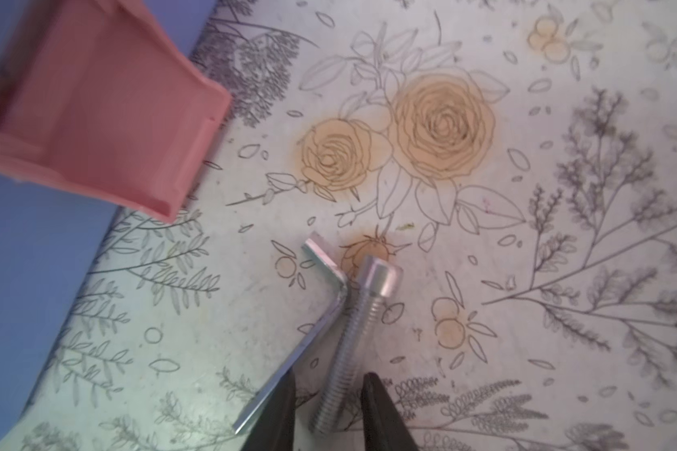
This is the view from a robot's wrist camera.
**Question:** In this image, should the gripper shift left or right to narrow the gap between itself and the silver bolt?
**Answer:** right

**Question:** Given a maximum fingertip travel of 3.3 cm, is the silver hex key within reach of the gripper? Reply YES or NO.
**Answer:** YES

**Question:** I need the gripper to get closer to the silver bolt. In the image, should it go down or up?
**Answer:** up

